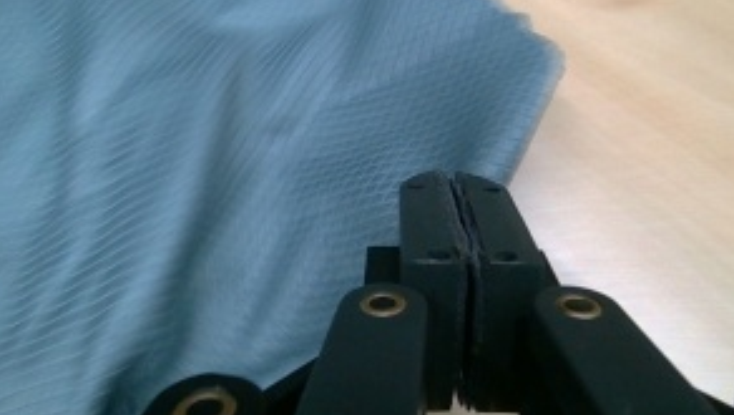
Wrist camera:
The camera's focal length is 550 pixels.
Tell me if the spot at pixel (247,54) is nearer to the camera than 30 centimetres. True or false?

True.

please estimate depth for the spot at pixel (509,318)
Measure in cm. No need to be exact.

8 centimetres.

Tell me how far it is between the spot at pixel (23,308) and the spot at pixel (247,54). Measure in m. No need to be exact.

0.09 metres.

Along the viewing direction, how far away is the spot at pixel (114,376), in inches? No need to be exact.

5 inches.

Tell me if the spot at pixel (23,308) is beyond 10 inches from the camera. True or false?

False.

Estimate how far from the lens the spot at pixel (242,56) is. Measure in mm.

156 millimetres.

